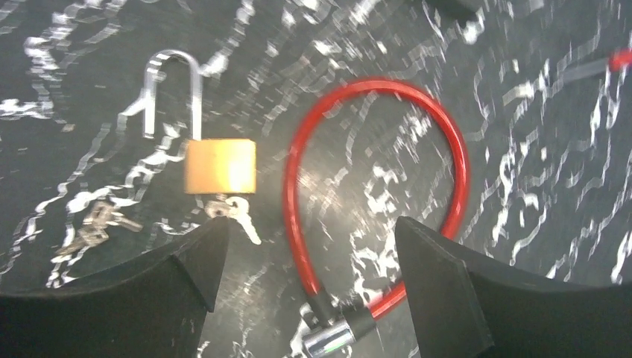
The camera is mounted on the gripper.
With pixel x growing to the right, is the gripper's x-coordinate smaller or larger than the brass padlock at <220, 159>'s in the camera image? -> larger
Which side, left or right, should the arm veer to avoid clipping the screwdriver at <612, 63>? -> left
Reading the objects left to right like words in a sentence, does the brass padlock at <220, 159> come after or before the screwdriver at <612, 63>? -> before
